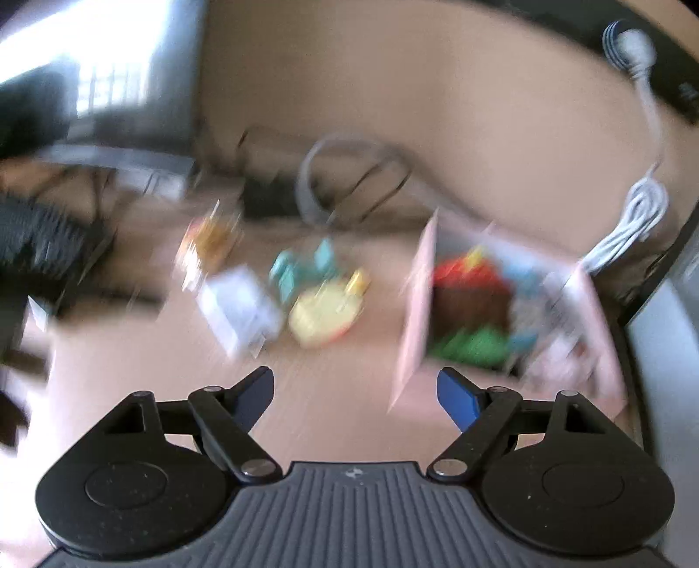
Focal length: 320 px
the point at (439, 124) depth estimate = 326mm
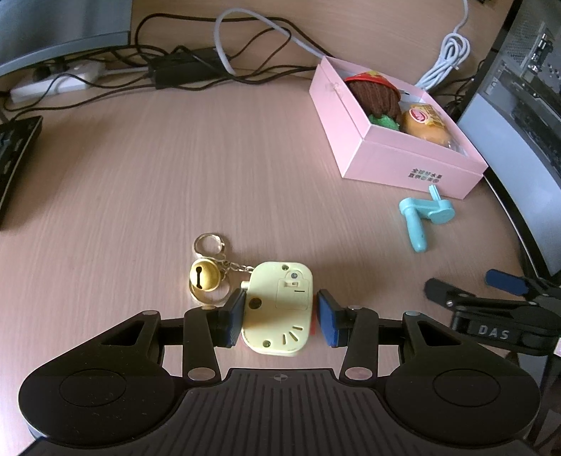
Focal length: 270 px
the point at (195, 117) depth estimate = 274mm
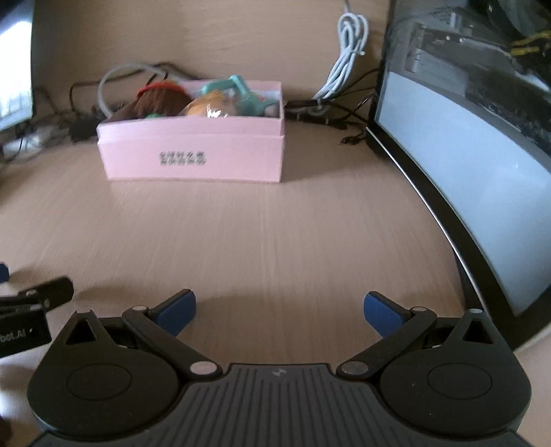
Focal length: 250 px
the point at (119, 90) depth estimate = 360mm
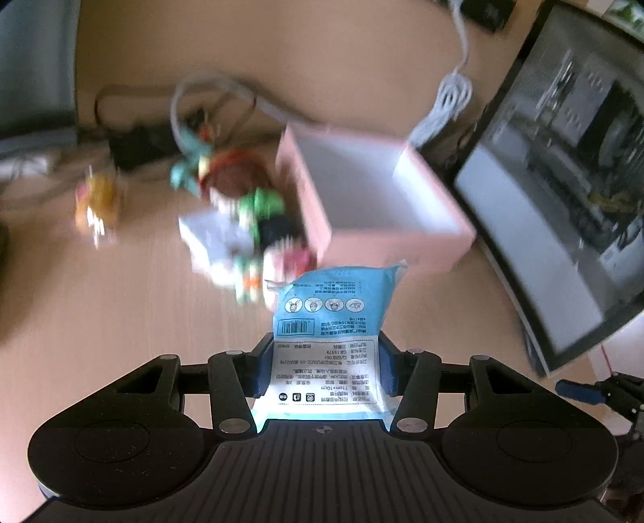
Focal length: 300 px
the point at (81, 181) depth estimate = 279mm
